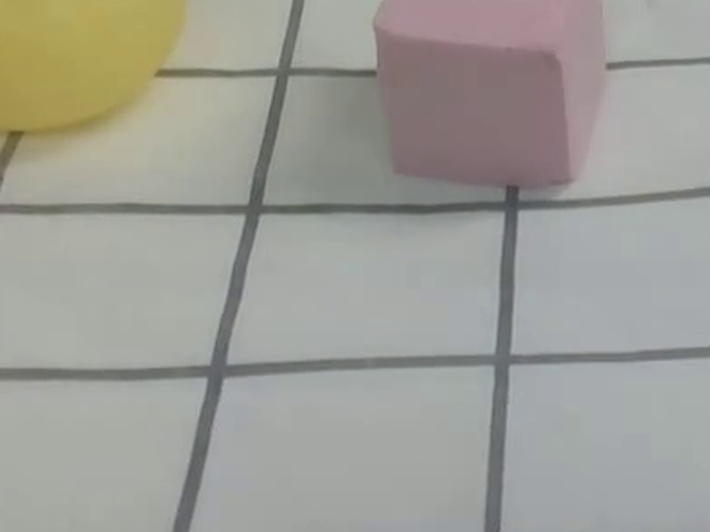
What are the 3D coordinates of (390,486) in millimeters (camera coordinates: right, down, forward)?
(6, 35, 262)

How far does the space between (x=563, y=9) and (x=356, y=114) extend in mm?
55

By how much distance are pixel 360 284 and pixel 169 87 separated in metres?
0.070

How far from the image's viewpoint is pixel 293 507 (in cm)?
26.1

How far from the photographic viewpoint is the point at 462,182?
12.14 inches

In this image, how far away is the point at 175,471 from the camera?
27.0 cm

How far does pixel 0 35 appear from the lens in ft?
1.007

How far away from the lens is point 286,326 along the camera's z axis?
0.288 m

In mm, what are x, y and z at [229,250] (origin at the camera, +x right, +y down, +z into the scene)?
(-22, -3, 303)

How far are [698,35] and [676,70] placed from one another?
12 millimetres

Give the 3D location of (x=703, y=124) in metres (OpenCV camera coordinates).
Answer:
(0.067, -0.027, 0.312)

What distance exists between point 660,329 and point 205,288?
0.264 ft

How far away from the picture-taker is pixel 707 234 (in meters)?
0.291

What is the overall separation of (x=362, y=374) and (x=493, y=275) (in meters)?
0.031

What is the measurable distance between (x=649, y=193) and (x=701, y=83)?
0.034 metres

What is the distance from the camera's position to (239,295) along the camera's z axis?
11.60 inches

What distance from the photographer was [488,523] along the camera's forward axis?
0.254 m

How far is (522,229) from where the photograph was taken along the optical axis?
0.978 ft
